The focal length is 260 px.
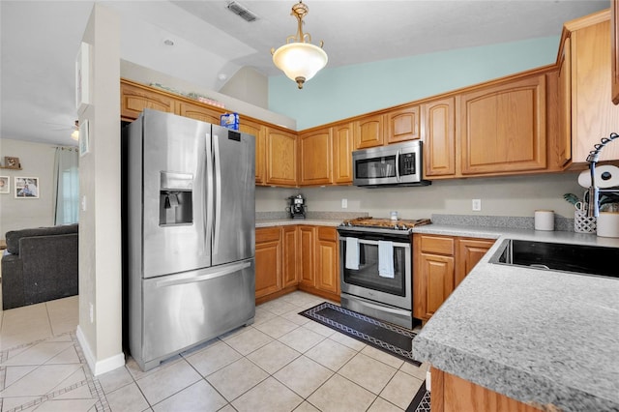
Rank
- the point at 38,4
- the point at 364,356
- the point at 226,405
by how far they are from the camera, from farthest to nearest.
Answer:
1. the point at 38,4
2. the point at 364,356
3. the point at 226,405

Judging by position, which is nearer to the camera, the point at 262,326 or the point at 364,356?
the point at 364,356

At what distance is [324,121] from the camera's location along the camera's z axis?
3.88 metres

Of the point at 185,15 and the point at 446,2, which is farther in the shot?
the point at 185,15

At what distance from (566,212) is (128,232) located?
12.1 feet

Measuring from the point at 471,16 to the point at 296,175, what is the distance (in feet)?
8.37

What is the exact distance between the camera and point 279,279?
325 centimetres

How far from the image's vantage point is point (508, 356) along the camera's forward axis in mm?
433

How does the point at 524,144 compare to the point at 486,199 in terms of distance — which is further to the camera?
the point at 486,199

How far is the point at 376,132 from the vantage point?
3.08 metres

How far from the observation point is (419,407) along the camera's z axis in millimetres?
1551

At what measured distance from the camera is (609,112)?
156 cm

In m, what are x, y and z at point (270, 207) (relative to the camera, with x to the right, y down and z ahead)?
(-0.58, 0.02, 3.90)

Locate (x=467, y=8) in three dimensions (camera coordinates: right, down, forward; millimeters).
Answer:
(1284, -1606, 2127)

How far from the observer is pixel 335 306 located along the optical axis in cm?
306

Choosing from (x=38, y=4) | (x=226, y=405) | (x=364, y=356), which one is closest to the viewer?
(x=226, y=405)

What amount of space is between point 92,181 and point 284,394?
6.59 feet

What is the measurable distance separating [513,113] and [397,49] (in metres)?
1.40

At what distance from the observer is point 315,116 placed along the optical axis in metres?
3.97

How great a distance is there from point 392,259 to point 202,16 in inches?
128

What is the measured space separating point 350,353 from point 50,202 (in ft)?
26.5

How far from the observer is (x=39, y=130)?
18.1 ft

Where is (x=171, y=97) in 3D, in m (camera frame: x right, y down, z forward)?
(-1.35, -1.07, 2.57)
